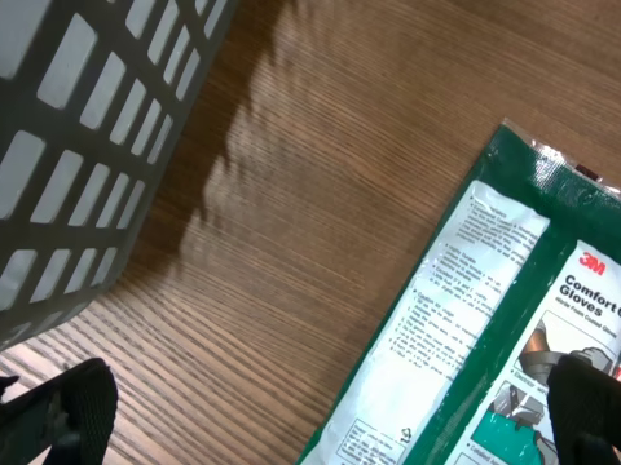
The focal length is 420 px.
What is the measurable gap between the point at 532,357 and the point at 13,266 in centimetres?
25.0

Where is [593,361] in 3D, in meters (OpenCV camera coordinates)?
(0.162, 0.074, 0.229)

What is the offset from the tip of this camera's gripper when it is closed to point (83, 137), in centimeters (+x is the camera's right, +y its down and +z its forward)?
(-8.5, -6.8, 5.8)

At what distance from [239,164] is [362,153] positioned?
0.078m

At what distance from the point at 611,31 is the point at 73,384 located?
342mm

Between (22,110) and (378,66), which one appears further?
(378,66)

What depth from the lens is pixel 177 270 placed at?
0.266m

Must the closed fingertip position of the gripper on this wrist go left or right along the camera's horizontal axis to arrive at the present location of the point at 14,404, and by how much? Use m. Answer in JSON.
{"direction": "left", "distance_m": 0.054}

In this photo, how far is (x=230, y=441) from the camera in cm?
25.7

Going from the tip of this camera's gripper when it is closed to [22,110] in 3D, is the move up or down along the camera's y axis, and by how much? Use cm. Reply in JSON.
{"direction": "up", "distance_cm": 6.8}

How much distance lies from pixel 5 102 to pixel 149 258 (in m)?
0.163

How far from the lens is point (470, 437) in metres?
0.230

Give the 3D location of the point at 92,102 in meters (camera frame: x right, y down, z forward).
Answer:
(-0.075, -0.045, 0.149)

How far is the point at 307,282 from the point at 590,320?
16.7cm

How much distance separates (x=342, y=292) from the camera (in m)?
0.259

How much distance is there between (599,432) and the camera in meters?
0.072

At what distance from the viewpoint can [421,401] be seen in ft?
0.769

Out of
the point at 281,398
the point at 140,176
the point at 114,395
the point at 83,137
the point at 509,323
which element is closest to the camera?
the point at 114,395

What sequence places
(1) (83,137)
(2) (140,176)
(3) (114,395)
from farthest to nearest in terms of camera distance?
(2) (140,176) → (1) (83,137) → (3) (114,395)

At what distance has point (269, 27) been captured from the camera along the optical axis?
0.274 metres

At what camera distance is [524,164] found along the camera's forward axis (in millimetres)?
255

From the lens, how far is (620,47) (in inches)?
10.25

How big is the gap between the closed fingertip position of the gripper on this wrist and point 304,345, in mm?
167

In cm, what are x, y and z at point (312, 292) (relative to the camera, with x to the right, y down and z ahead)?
(0.2, 3.7, 26.0)

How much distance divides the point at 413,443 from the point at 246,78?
24.3 cm

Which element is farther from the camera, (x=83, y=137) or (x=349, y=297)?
(x=349, y=297)
